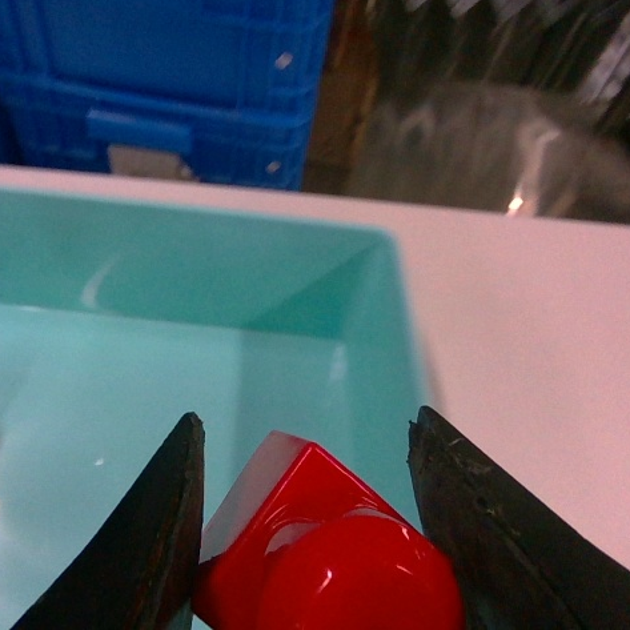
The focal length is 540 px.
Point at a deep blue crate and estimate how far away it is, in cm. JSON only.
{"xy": [65, 123], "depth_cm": 54.0}
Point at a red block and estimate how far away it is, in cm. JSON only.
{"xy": [305, 550], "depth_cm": 6.8}
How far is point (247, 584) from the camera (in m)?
0.067
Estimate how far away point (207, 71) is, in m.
0.482
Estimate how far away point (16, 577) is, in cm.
26.6
